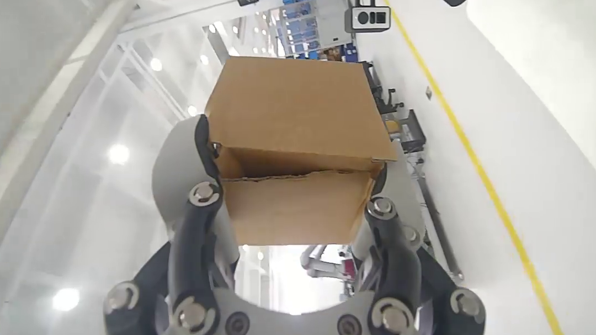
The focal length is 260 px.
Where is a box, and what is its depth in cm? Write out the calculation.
Pixel: (299, 133)
Opposite edges: (218, 150), (394, 150)
Size in pixels = 394 - 218 = 176 px
True size ≈ 7.0 cm
Distance = focal length · true size / size in pixels = 260 · 7.0 / 176 = 10.3 cm
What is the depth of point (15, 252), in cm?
433.6
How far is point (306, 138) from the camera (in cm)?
10.8
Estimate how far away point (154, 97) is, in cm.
755.9
